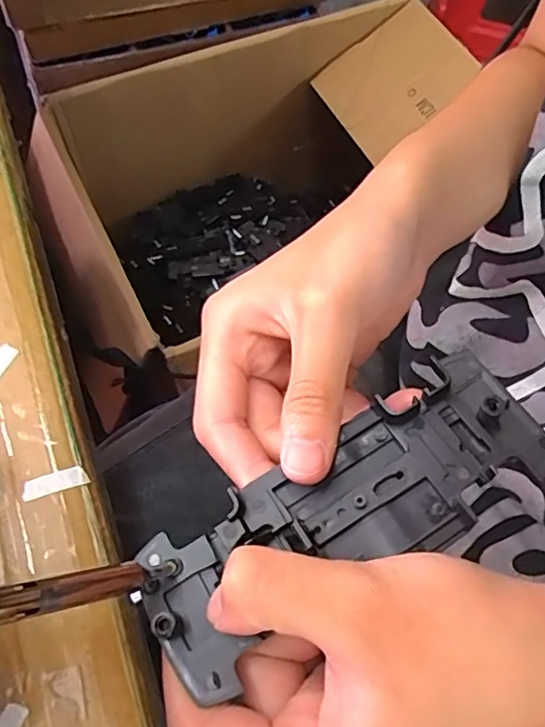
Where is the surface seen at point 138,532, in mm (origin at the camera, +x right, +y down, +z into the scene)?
(-82, 103, 358)

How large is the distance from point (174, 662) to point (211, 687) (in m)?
0.013

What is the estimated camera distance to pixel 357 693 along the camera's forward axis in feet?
0.459

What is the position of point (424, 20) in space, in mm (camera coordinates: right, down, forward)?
(234, -528, 880)

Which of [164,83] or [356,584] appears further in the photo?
[164,83]

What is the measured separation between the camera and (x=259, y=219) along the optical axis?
96.8 cm

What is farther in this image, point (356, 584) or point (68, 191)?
point (68, 191)

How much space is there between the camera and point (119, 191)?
0.953 metres

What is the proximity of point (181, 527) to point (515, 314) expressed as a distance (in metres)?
0.236

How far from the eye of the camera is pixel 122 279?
779 mm

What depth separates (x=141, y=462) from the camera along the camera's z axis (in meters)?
0.377

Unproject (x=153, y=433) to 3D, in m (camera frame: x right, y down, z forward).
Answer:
(-0.081, 0.048, 0.398)

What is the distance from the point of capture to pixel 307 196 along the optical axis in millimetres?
1071

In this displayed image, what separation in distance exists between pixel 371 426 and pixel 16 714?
12.6cm

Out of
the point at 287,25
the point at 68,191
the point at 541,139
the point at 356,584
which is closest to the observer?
the point at 356,584

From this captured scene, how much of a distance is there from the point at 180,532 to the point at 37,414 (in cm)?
19.5

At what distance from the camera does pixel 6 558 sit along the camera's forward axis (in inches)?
6.66

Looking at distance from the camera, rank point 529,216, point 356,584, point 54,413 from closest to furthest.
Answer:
point 356,584, point 54,413, point 529,216

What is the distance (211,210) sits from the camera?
3.316ft

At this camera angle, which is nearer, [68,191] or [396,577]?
[396,577]

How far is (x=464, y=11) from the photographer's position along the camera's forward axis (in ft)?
4.141

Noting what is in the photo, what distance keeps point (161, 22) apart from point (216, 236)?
321 millimetres

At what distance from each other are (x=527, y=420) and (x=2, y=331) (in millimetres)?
175
